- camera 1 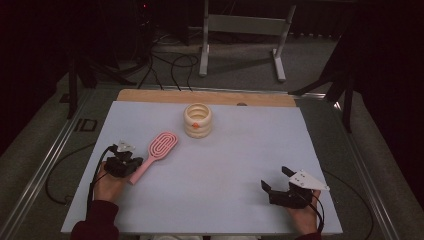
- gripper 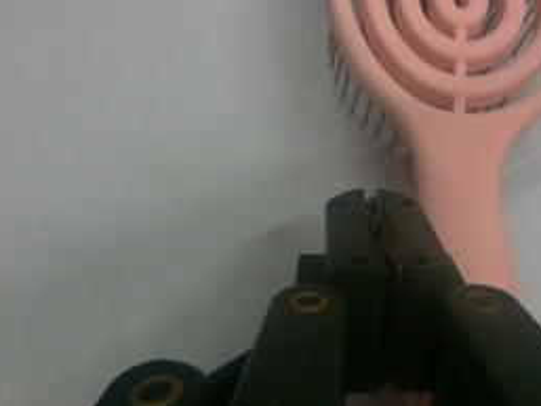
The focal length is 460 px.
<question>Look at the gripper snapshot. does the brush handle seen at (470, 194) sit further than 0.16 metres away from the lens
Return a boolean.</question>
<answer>false</answer>
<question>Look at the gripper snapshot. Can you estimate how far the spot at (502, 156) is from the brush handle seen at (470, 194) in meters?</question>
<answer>Somewhere around 0.015 metres.</answer>
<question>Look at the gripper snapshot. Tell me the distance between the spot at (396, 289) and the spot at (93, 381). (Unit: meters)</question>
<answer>About 0.083 metres, straight-line.</answer>
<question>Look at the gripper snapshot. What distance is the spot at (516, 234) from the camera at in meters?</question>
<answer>Around 0.121 metres.</answer>
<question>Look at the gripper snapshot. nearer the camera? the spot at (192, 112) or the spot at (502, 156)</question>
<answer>That's the spot at (502, 156).</answer>
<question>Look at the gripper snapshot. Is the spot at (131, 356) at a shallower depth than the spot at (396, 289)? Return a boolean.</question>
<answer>false</answer>
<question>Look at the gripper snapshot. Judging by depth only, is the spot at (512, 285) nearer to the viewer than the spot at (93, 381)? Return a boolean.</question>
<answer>true</answer>
